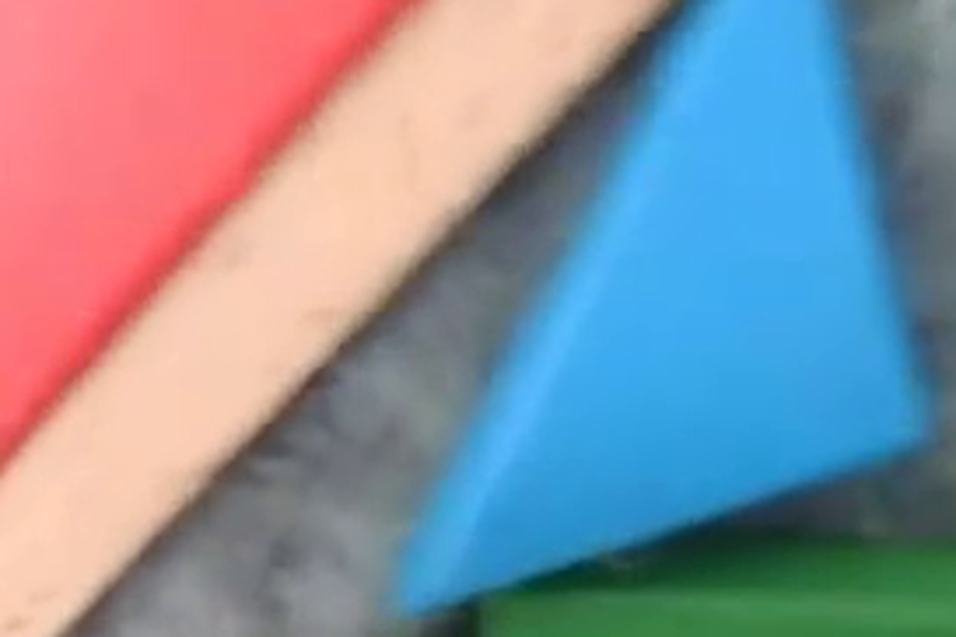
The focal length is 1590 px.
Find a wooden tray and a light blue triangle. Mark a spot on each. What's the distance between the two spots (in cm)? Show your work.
Wooden tray: at (264, 341), depth ≈ 9.2 cm
Light blue triangle: at (702, 309), depth ≈ 9.0 cm
Gap across the image ≈ 2.5 cm
Depth gap = 9.2 − 9.0 = 0.2 cm
Straight-line distance = √(gap across the image² + depth gap²) = √(2.5² + 0.2²) = 2.5 cm
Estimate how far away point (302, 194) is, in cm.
8.8
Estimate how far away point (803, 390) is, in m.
0.093
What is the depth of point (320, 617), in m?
0.113
